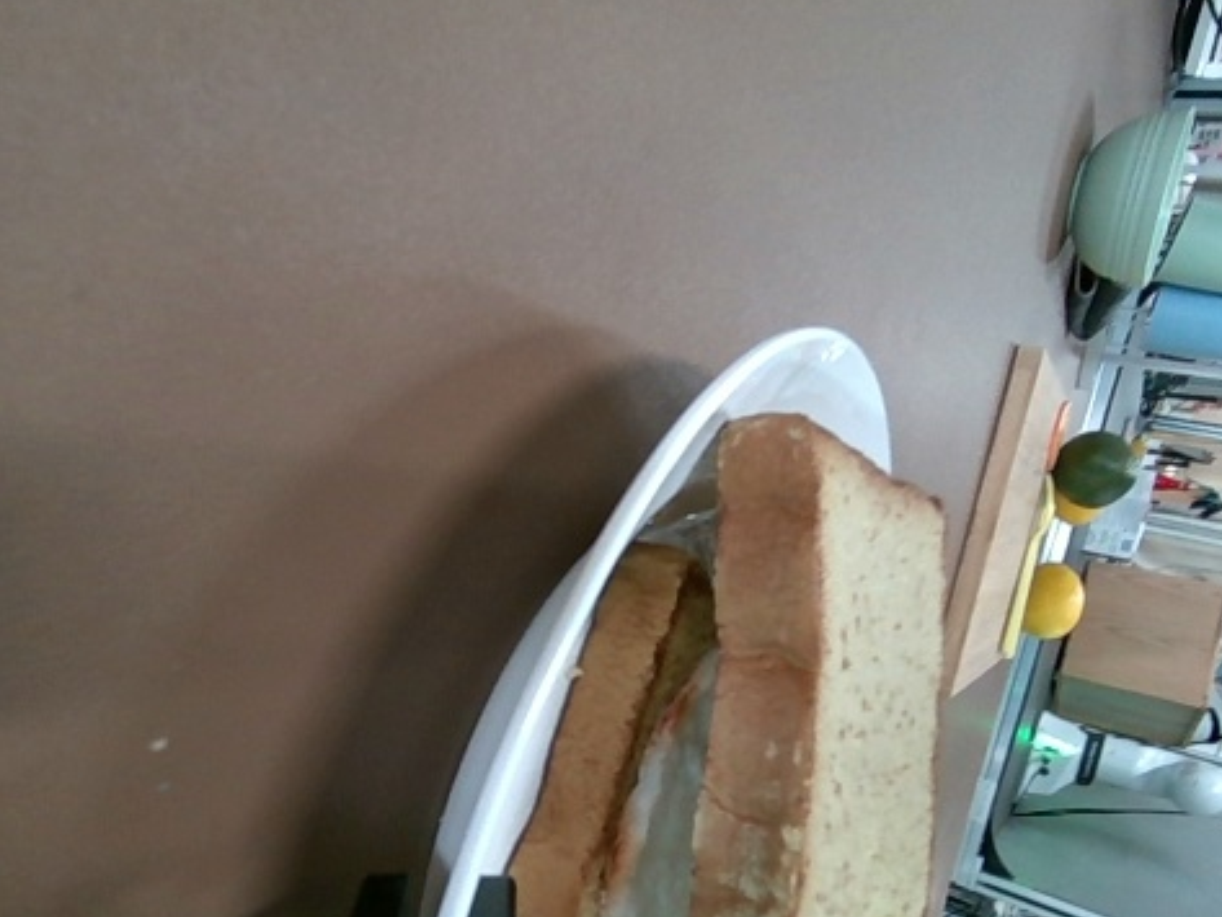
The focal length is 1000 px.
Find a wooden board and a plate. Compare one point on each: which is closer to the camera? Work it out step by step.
Wooden board: at (1016, 466), depth ≈ 67.6 cm
Plate: at (815, 375), depth ≈ 20.5 cm
Compare the depths: 20.5 < 67.6
Closer: plate
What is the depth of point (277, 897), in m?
0.146
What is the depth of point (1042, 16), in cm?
46.2
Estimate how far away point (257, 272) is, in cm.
11.6
